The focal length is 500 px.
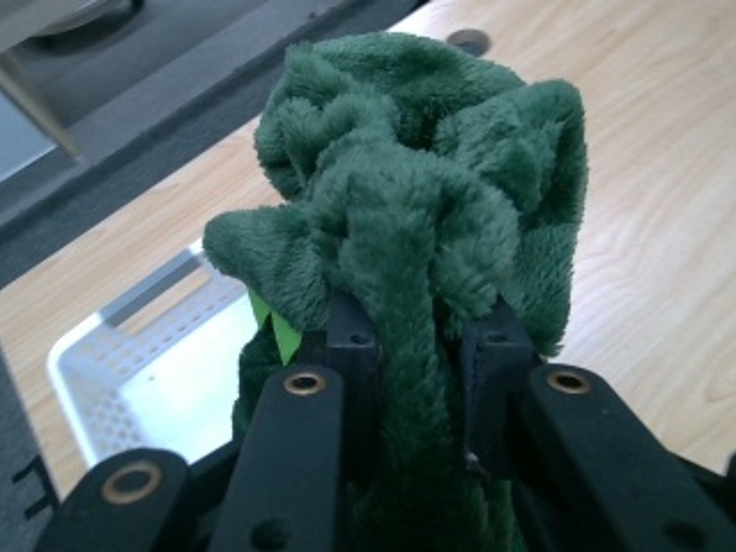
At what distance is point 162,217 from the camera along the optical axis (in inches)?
18.92

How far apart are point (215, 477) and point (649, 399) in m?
0.361

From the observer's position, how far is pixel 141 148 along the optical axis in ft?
4.385

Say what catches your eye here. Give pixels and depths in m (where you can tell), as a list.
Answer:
- green cloth (419, 231): 0.083 m
- bright green scrap (279, 339)

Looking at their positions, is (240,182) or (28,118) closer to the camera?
(240,182)

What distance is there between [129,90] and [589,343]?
149.8cm

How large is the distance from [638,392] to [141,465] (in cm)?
36.9

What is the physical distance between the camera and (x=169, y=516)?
0.053m

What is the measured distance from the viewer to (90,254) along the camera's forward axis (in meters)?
0.472

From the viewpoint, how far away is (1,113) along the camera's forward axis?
1.173 meters

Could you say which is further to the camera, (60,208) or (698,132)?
(60,208)

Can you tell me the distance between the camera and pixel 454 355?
90mm

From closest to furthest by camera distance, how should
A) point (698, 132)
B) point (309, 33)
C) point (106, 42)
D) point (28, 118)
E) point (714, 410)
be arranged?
point (714, 410)
point (698, 132)
point (28, 118)
point (309, 33)
point (106, 42)

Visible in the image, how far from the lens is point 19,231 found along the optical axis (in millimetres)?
1263

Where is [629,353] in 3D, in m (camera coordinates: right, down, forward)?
(0.189, 0.056, 0.365)

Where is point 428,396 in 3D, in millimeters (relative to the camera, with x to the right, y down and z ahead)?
(10, 20, 84)

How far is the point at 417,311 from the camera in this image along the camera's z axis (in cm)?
8.4

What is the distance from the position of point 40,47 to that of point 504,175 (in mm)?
2023
